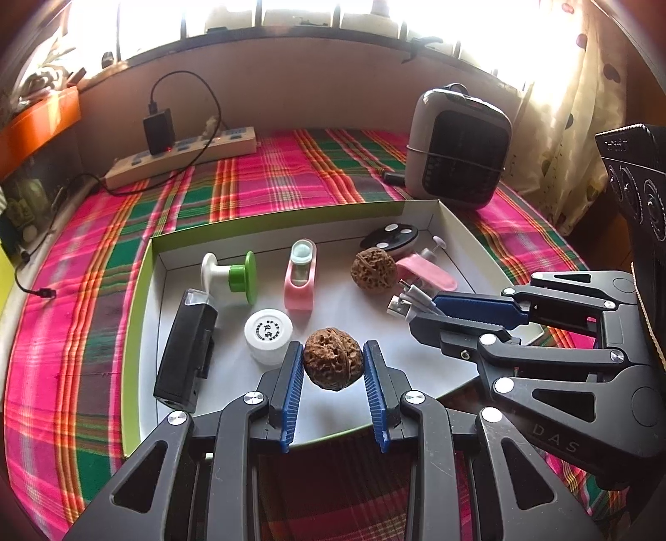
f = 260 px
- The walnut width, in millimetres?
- about 27 millimetres
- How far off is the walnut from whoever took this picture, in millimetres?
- about 104 millimetres
